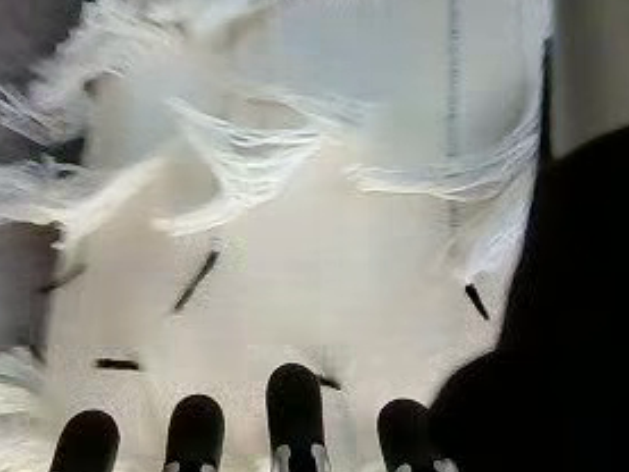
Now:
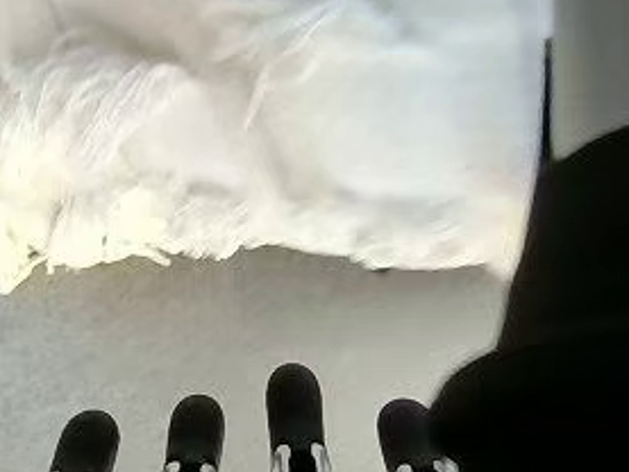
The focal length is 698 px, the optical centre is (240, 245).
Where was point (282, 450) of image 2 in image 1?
on the gripper
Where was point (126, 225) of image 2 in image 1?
out of view
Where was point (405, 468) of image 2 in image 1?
on the gripper
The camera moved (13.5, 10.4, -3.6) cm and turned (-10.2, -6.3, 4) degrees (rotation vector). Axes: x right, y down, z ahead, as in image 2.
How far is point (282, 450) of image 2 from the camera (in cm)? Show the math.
Match in image 1: it moves with the camera, so can't triangulate
Depth by eye ≈ 13.8 cm
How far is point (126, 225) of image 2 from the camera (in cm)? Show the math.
Match in image 1: out of view, so can't triangulate
Depth by eye ≈ 32.0 cm
